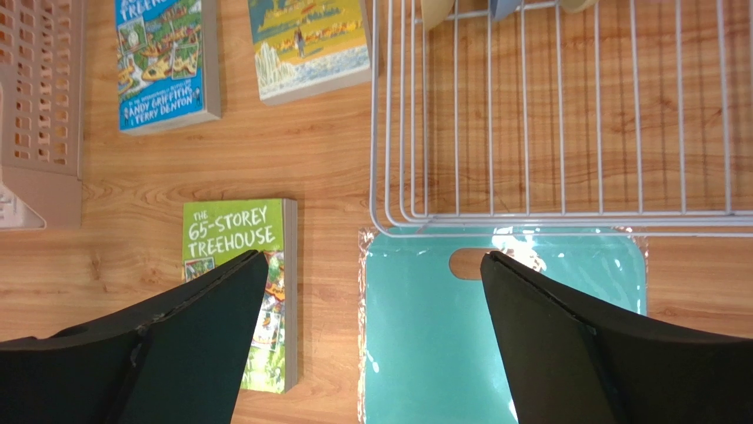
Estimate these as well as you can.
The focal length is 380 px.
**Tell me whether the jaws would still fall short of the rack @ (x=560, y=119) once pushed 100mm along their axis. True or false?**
True.

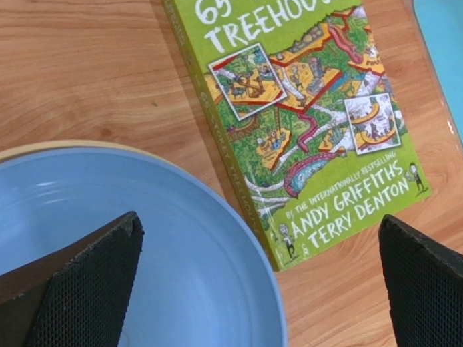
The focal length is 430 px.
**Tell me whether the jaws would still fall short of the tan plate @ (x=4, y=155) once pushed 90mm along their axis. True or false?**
False.

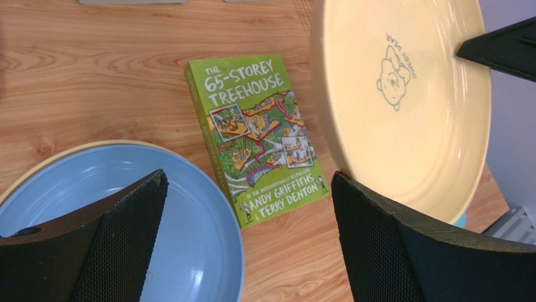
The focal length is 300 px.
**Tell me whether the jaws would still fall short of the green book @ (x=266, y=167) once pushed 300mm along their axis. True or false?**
False.

